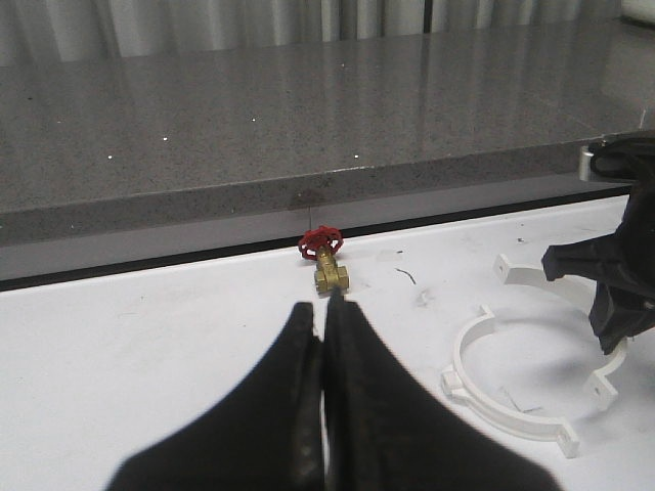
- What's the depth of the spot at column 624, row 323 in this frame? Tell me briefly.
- Its depth is about 36.8 centimeters.
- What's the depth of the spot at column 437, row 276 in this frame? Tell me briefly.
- Its depth is about 55.3 centimeters.
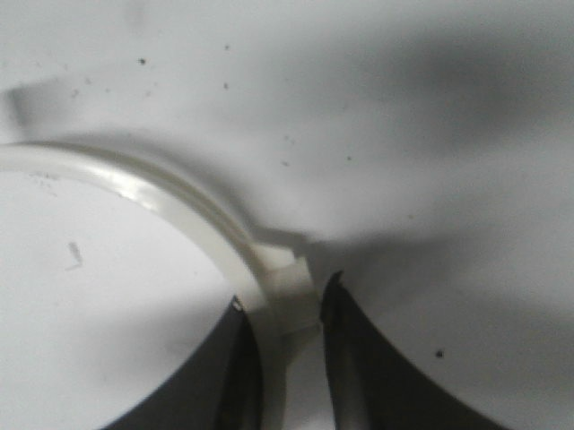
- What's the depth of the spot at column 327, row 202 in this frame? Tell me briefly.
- Its depth is about 12.7 centimeters.
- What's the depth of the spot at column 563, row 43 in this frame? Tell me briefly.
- Its depth is about 12.0 centimeters.
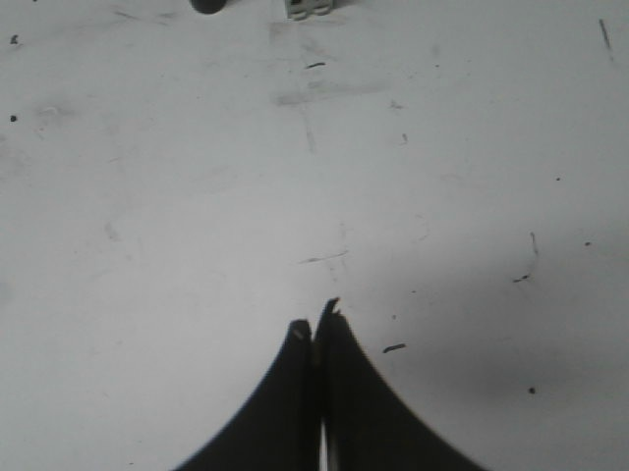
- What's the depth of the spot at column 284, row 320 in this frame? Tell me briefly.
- Its depth is about 33.9 centimeters.
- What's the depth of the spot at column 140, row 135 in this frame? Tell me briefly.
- Its depth is about 36.5 centimeters.
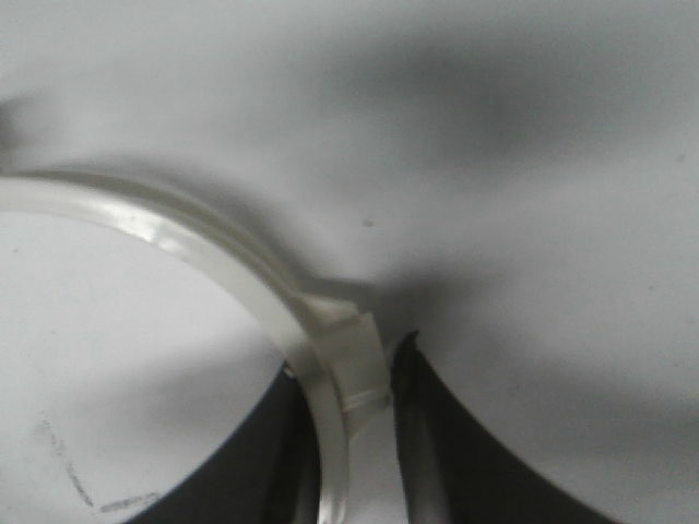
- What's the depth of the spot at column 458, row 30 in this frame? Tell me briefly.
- Its depth is about 10.9 centimeters.
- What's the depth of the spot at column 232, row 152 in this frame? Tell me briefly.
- Its depth is about 11.7 centimeters.
